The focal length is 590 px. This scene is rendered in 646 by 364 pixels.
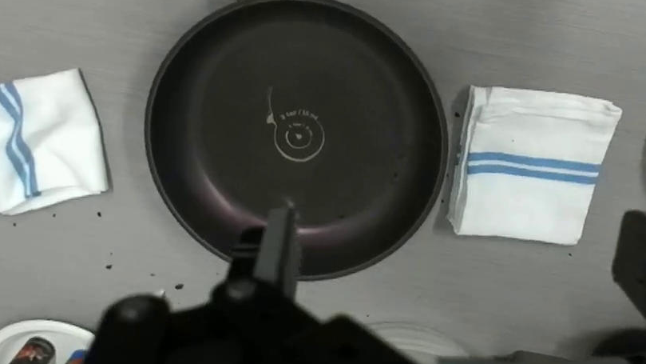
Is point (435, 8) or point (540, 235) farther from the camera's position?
point (540, 235)

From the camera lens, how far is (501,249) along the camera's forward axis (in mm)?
686

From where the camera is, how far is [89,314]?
78.0 centimetres

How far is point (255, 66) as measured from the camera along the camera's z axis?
0.619 metres

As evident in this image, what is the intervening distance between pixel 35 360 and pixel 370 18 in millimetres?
584

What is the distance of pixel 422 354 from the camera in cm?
72.1

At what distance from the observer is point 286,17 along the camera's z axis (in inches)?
23.17

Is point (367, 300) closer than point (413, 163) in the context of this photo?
No

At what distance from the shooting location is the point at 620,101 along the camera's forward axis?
1.972ft

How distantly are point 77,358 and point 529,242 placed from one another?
1.896 ft

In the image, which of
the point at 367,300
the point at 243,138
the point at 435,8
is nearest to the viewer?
the point at 435,8

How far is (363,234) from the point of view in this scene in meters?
0.656

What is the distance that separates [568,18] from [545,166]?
0.154m

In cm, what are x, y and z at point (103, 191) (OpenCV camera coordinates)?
(-25.9, 1.1, 70.6)

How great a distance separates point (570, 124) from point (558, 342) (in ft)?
0.948

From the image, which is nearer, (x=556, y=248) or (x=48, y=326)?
(x=556, y=248)

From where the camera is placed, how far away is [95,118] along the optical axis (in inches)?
26.29

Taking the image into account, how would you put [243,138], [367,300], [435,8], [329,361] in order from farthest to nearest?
[367,300]
[243,138]
[435,8]
[329,361]

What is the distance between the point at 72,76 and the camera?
65.3 centimetres

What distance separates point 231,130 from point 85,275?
0.935ft

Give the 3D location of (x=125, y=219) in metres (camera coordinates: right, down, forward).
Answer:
(-0.237, 0.045, 0.719)

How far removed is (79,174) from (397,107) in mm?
369

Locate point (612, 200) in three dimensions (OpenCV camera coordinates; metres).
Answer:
(0.325, 0.021, 0.645)
